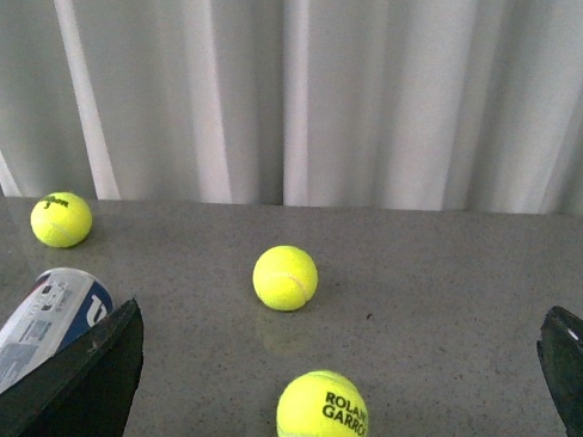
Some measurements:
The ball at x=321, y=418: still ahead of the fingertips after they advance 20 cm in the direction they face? no
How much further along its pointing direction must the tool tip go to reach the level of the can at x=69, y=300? 24.8 cm
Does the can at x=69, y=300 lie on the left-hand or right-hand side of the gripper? left
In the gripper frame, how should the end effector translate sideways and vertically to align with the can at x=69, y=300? left: 20.9 cm, then down: 21.1 cm
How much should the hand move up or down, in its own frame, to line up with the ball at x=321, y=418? down: 22.3 cm
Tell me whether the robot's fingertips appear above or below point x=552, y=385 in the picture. above
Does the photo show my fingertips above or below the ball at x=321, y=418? above
